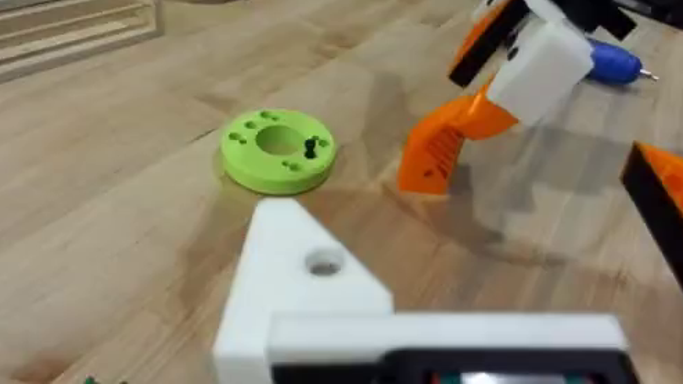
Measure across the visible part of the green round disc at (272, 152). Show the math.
True span ~ 8.5 cm
Endpoints: (222, 152), (335, 152)
Span in pixels = 335 - 222 = 113 px
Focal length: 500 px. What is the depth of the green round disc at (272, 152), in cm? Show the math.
Depth = focal length * true span / span in pixels = 500 * 8.5 / 113 = 37.6 cm
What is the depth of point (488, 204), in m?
0.418
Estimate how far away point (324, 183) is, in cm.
39.9
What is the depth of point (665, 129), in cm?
57.8
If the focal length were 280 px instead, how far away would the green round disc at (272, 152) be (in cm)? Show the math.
Depth = focal length * true span / span in pixels = 280 * 8.5 / 113 = 21.1 cm
